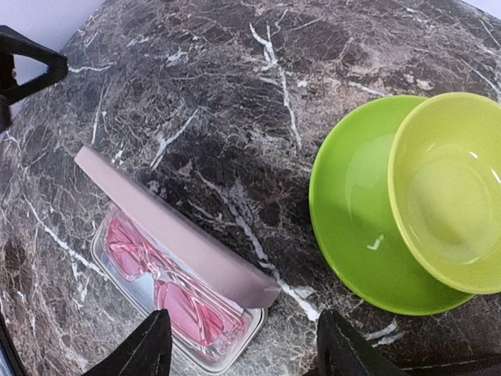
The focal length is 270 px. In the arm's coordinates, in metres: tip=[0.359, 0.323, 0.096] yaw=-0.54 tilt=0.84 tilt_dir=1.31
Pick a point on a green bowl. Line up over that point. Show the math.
Green bowl: at (444, 166)
Spot straight below the gripper: (281, 305)
Error right in the image ≈ 0.121 m
Error up in the image ≈ 0.080 m
Image right, in the arm's axes = (cos(yaw), sin(yaw)) = (cos(-0.54), sin(-0.54)) = (0.858, -0.514)
Image up, in the arm's axes = (-sin(yaw), cos(yaw)) = (0.514, 0.858)
Move = error right × image right + error up × image up = 0.121 × (0.858, -0.514) + 0.080 × (0.514, 0.858) = (0.145, 0.006) m
New position = tip + move = (0.359, 0.323) + (0.145, 0.006) = (0.504, 0.329) m
Length of the move = √(0.145² + 0.006²) = 0.145 m
Lined up to begin with (within 0.02 m)? 0.145 ≥ 0.02, so no
